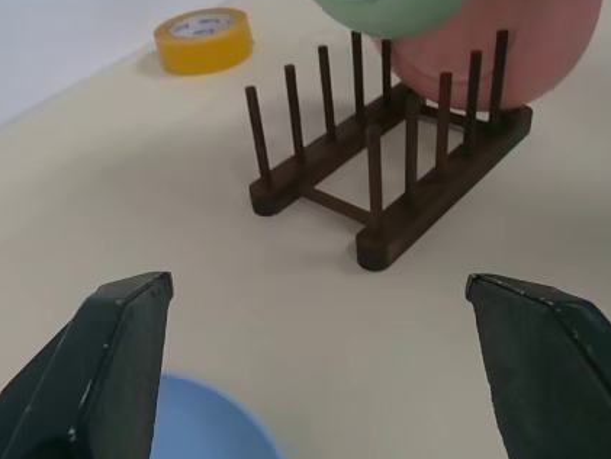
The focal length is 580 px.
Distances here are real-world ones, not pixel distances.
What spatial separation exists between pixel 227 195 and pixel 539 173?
0.22 metres

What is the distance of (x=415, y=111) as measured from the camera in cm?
34.6

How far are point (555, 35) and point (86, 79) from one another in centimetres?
49.2

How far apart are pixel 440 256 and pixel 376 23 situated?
149 mm

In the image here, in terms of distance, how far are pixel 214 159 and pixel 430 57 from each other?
0.602 feet

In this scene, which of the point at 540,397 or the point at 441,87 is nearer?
the point at 540,397

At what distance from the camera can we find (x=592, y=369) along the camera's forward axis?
6.9cm

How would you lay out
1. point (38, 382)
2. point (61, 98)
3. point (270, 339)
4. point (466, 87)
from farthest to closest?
point (61, 98), point (466, 87), point (270, 339), point (38, 382)

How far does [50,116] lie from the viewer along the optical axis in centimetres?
57.8

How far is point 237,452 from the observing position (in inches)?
9.82

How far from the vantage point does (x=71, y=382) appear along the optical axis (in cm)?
6.3

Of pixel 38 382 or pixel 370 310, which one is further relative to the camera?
pixel 370 310

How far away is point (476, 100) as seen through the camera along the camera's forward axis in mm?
382

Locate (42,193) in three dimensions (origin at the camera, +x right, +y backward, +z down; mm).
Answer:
(-217, -466, -29)

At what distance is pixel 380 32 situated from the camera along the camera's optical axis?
37.3 cm

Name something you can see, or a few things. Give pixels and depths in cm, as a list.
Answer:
- rack (411, 160): 35.1 cm
- yellow tape roll (201, 39): 59.6 cm

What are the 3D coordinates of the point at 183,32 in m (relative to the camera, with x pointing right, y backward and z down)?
(-0.134, -0.627, -0.215)

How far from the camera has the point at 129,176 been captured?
1.530 ft
